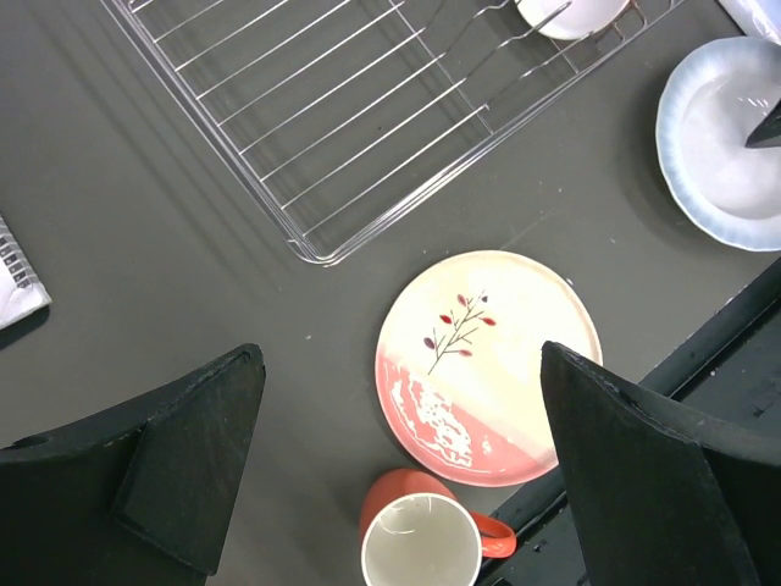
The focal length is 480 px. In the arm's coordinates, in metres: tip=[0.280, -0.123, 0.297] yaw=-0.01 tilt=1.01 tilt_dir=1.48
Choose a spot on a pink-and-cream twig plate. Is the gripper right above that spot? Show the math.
Pink-and-cream twig plate: pixel (488, 368)
Spot straight below the gripper: (367, 357)
Offset right in the picture ≈ 0.111 m
Offset up in the picture ≈ -0.010 m
Picture right, in the arm's axes = (cos(yaw), sin(yaw)) = (cos(-0.01), sin(-0.01)) = (1.000, -0.010)
Picture up, in the arm's axes = (-sin(yaw), cos(yaw)) = (0.010, 1.000)
Move = offset right × picture right + offset up × picture up = 0.111 × (1.000, -0.010) + (-0.010) × (0.010, 1.000) = (0.111, -0.011) m
Goal = tip + move = (0.280, -0.123) + (0.111, -0.011) = (0.391, -0.134) m
Distance to move = √(0.111² + (-0.011)²) = 0.112 m
Lined up (within 0.02 m)? 0.112 ≥ 0.02, so no
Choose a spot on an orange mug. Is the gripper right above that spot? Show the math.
Orange mug: pixel (421, 553)
Spot straight below the gripper: (367, 357)
Offset right in the picture ≈ 0.042 m
Offset up in the picture ≈ -0.154 m
Picture right, in the arm's axes = (cos(yaw), sin(yaw)) = (cos(-0.01), sin(-0.01)) = (1.000, -0.010)
Picture up, in the arm's axes = (-sin(yaw), cos(yaw)) = (0.010, 1.000)
Move = offset right × picture right + offset up × picture up = 0.042 × (1.000, -0.010) + (-0.154) × (0.010, 1.000) = (0.040, -0.154) m
Goal = tip + move = (0.280, -0.123) + (0.040, -0.154) = (0.320, -0.277) m
Distance to move = √(0.040² + (-0.154)²) = 0.159 m
Lined up (within 0.02 m)? 0.159 ≥ 0.02, so no
